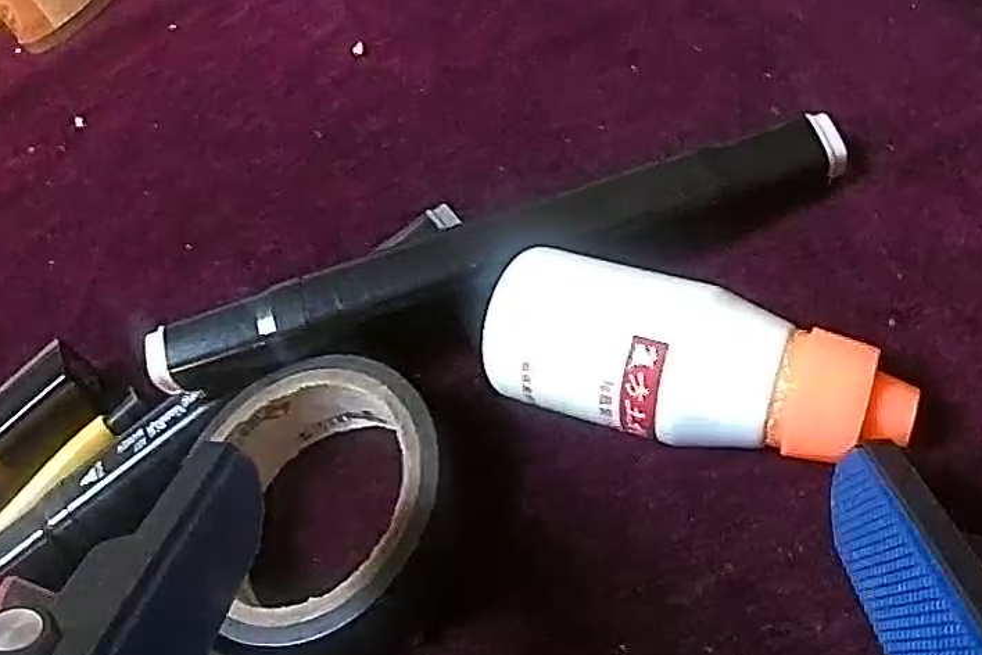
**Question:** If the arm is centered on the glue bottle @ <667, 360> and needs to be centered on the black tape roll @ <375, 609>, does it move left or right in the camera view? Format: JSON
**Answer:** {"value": "left"}

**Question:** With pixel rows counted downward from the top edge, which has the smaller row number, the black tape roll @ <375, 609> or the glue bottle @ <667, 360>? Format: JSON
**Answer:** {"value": "the glue bottle"}

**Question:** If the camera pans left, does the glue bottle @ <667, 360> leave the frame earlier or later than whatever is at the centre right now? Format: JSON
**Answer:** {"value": "earlier"}

